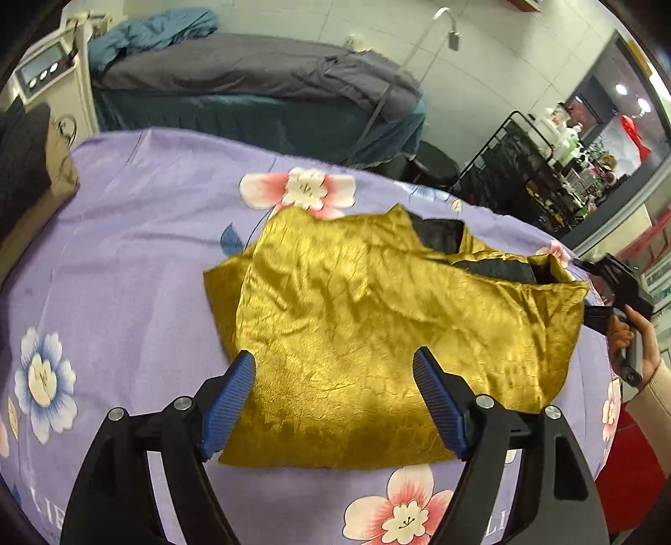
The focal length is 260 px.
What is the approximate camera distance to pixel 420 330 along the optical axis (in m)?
0.227

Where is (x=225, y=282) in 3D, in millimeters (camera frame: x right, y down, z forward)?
(-102, -1, 228)

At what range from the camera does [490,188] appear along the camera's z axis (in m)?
1.000

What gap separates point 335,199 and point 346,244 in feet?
0.496

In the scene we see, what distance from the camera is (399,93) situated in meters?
0.617

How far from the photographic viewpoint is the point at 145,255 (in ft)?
0.784

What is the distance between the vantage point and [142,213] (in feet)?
0.846

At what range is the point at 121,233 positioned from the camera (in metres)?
0.237

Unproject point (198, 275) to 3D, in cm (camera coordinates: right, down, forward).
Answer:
(-14.8, -0.8, 25.3)

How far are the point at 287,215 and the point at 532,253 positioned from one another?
1.811 ft

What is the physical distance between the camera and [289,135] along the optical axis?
746 millimetres

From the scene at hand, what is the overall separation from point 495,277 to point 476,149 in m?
1.338

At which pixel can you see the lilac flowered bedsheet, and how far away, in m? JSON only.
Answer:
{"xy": [139, 235], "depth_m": 0.245}

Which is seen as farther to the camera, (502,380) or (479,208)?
(479,208)

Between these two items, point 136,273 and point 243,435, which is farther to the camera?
point 136,273

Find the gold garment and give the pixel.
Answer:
(378, 331)

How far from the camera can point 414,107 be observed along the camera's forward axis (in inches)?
25.97

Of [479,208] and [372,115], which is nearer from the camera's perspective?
[479,208]

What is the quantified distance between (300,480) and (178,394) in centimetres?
14.3
